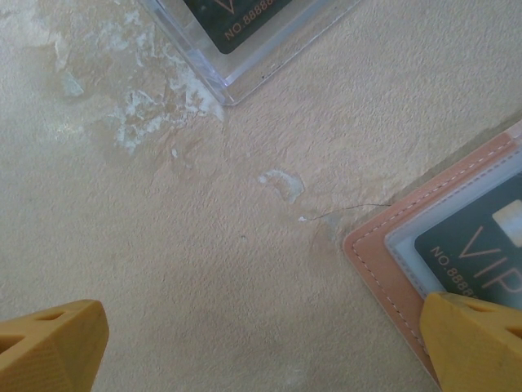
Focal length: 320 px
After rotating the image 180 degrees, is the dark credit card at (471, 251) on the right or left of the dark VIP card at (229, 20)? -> left
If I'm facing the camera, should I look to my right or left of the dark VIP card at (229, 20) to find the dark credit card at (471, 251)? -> left
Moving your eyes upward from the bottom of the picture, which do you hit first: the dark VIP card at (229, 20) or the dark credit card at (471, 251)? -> the dark credit card
